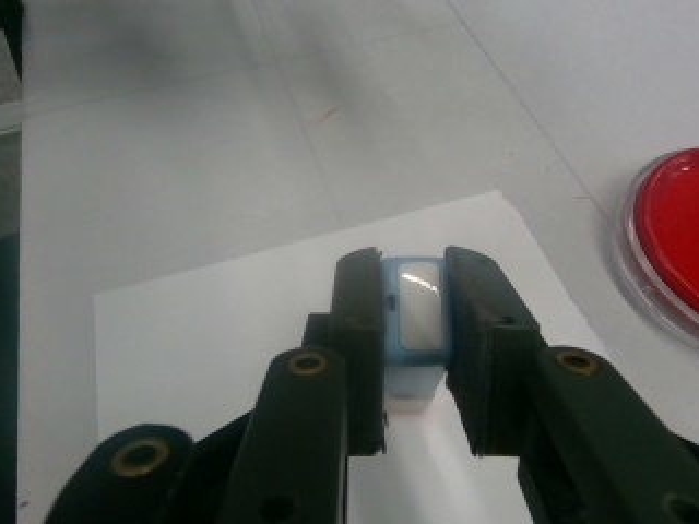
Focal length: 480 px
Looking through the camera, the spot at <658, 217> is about 151 mm away.
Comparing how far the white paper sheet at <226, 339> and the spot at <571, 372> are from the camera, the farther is the white paper sheet at <226, 339>.
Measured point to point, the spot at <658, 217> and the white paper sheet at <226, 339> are 145 mm apart.
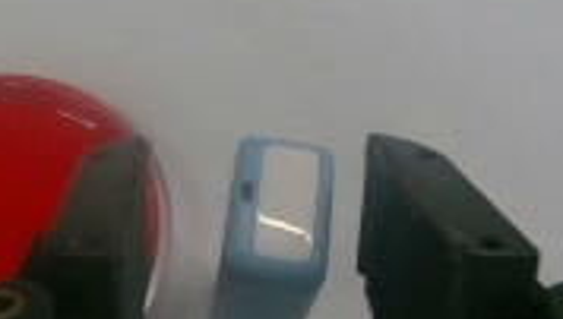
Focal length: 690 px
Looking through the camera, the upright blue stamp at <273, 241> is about 97 mm away.
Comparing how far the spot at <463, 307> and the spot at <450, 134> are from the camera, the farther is the spot at <450, 134>.
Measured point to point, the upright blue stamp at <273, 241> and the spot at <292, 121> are 84 mm apart.
